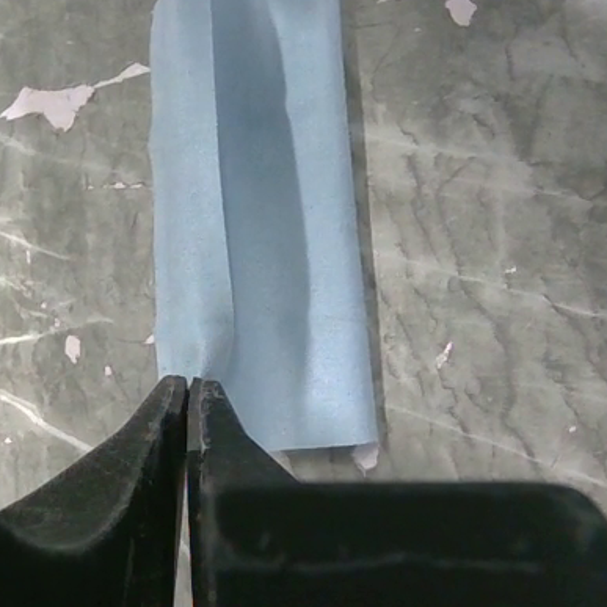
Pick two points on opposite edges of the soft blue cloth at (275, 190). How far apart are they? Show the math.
Real size ~ 5.6 cm
Opposite edges: (156, 201), (352, 184)
Apparent size = sqrt((352 - 156)**2 + (201 - 184)**2) = 197 px
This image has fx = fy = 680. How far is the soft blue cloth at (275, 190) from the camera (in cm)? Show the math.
Depth = focal length * real size / apparent size = 680 * 5.6 / 197 = 19.3 cm
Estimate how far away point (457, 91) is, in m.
0.167
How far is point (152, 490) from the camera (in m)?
0.090
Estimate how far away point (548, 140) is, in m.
0.156
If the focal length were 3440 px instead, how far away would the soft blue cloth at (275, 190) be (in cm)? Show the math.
Depth = focal length * real size / apparent size = 3440 * 5.6 / 197 = 97.8 cm
